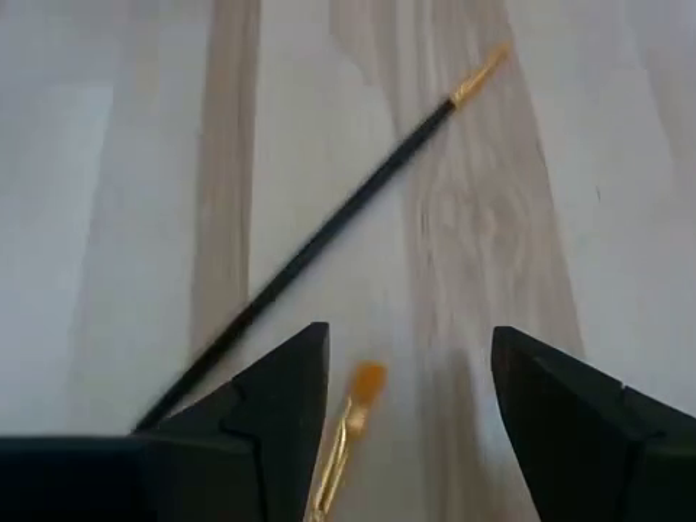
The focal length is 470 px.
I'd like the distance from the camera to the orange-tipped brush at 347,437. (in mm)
Estimated at 114 millimeters.

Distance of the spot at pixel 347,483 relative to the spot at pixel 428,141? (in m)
It comes to 0.099 meters.

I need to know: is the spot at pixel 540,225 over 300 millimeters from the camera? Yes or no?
No.

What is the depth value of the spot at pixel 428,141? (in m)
Estimated at 0.145 meters.

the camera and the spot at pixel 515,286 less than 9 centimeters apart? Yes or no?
No.

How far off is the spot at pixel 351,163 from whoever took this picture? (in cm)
I'd say 14.1 centimeters.

